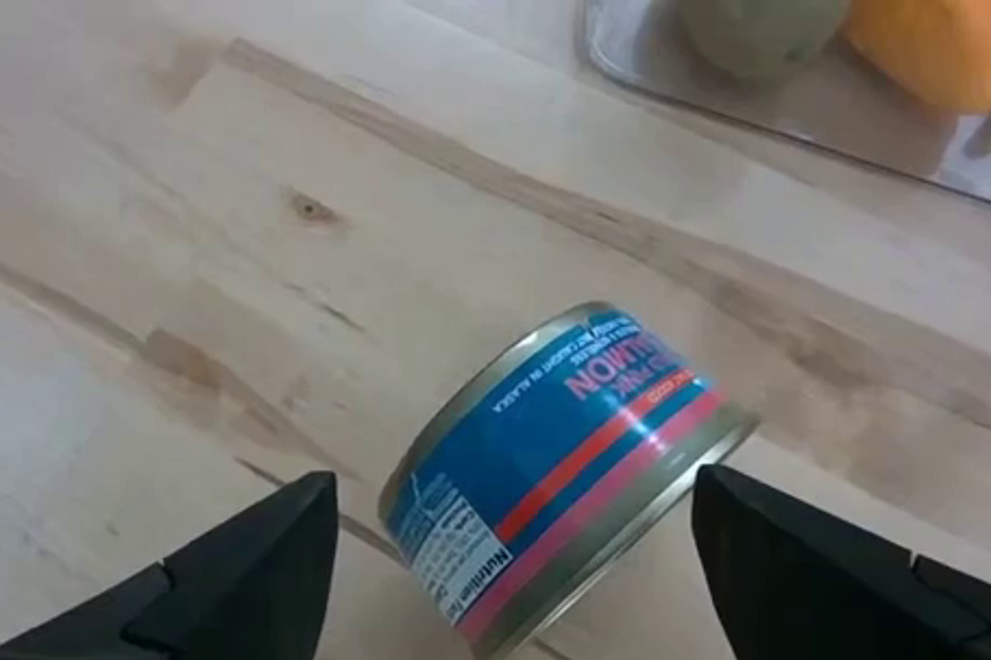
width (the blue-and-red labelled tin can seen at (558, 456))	4.3 centimetres
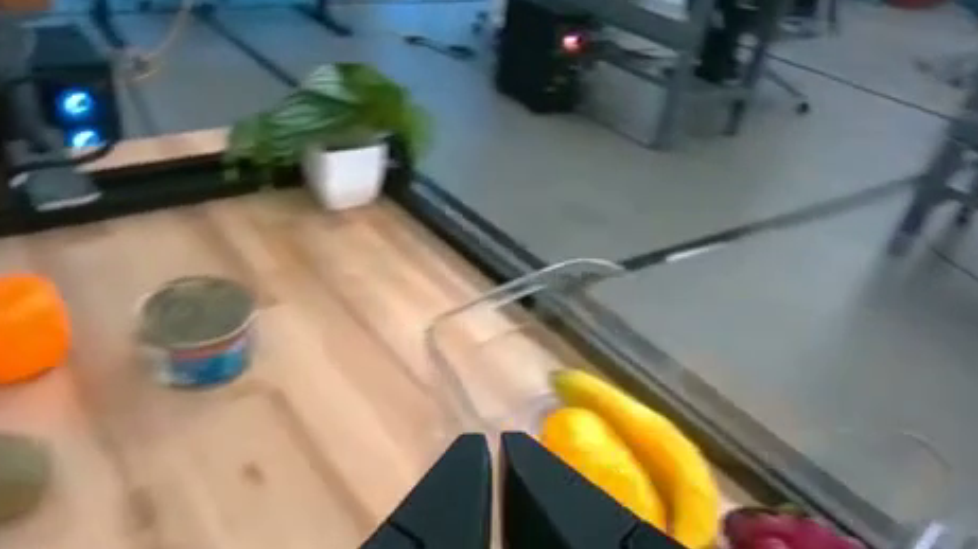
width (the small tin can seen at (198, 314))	7.3 centimetres
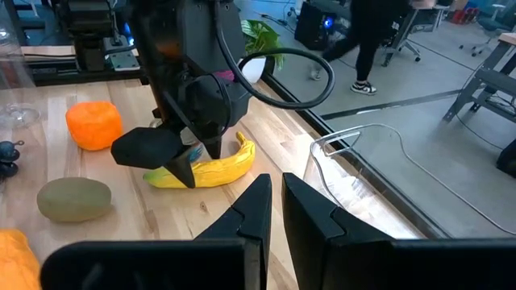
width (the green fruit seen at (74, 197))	4.9 centimetres
